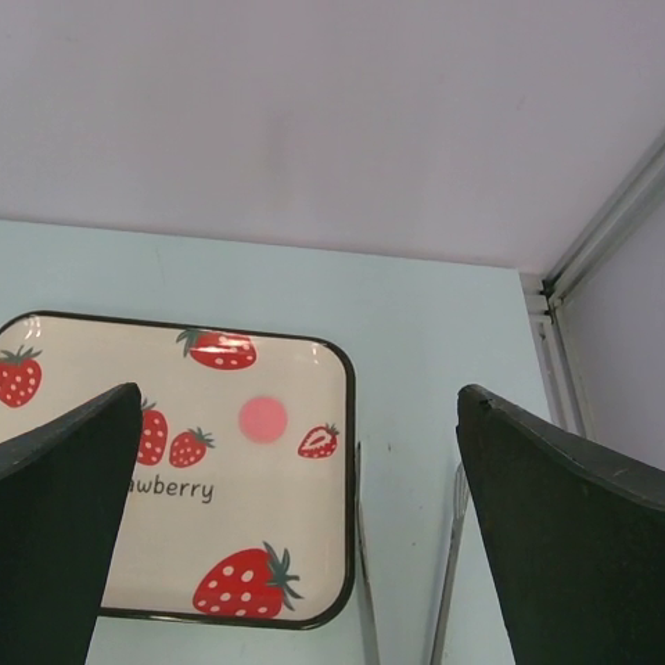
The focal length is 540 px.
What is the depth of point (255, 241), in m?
0.634
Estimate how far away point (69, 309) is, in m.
0.561
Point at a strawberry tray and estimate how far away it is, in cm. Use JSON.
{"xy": [237, 525], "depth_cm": 46.4}
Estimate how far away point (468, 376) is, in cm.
56.8
